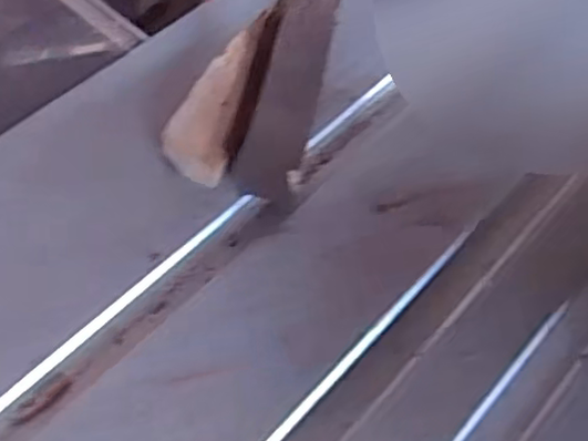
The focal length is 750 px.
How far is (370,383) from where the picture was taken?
1.343 feet

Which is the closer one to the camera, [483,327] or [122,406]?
[122,406]

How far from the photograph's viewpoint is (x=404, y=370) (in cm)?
41.7

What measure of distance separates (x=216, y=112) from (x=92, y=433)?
0.20 meters

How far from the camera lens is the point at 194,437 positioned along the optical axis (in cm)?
37.5

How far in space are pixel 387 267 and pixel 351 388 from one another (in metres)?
0.07

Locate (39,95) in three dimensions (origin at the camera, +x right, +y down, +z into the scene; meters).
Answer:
(-0.168, -0.082, 0.476)

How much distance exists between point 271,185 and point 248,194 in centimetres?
1.7

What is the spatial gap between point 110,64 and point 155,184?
0.10 m

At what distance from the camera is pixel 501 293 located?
17.55 inches

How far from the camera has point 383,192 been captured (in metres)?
0.47

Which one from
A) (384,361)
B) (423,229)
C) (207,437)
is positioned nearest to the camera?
(207,437)

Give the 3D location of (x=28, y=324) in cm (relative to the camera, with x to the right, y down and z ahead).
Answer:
(-14.3, 5.6, 39.1)

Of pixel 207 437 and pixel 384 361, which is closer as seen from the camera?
pixel 207 437

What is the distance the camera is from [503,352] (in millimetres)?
427

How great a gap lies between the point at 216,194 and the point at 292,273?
0.07m

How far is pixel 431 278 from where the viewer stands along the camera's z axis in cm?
44.5

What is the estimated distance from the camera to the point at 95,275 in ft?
1.36

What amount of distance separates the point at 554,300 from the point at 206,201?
0.20 meters

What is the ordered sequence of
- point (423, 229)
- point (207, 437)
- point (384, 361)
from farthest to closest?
point (423, 229)
point (384, 361)
point (207, 437)

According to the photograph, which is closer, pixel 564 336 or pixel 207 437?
pixel 207 437

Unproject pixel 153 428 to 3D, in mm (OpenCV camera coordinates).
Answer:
(-71, 103, 374)

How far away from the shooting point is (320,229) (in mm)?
449
